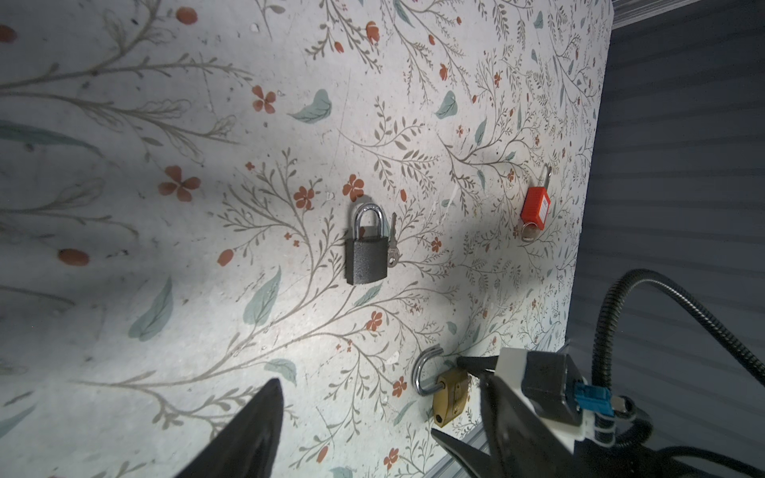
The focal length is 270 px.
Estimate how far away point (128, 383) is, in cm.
11.3
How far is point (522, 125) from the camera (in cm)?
34.3
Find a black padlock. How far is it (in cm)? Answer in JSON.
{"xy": [367, 258], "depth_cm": 17.8}
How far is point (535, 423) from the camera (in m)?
0.070
